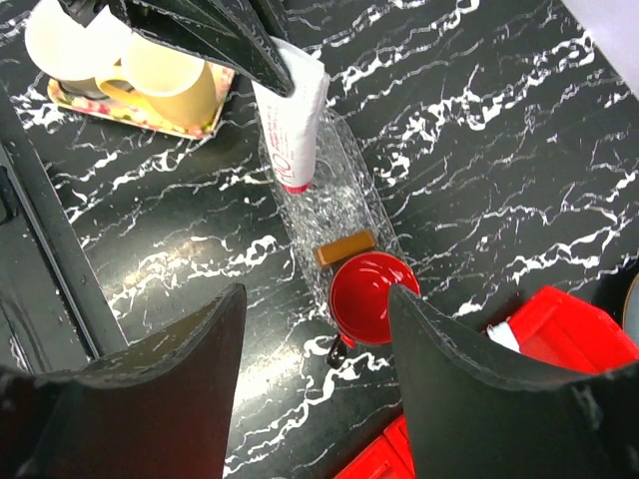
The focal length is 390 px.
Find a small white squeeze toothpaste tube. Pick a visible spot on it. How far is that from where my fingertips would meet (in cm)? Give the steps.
Where the fingertips would meet: pixel (318, 294), depth ≈ 14.9 cm
Small white squeeze toothpaste tube: pixel (293, 120), depth ≈ 21.5 cm
Ahead = object depth - fingertip depth = 21.5 - 14.9 = 6.6 cm
Right of the fingertips ≈ -1.5 cm
Down from the fingertips ≈ -8.7 cm
Total distance = √(ahead² + right² + down²) = √(6.6² + (-1.5)² + (-8.7)²) = 11.0 cm
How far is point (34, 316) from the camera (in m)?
0.439
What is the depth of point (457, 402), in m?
0.075
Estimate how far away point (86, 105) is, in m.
0.483
